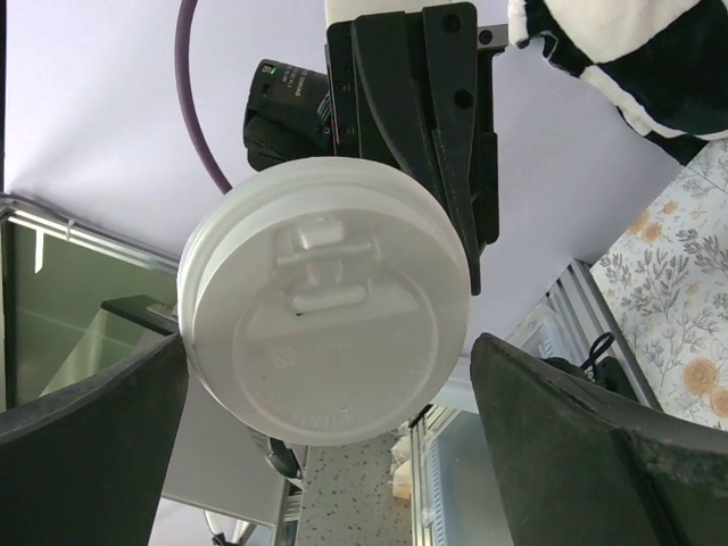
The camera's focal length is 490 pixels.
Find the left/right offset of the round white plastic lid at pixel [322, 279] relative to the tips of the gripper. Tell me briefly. Something like 2 mm to the left.
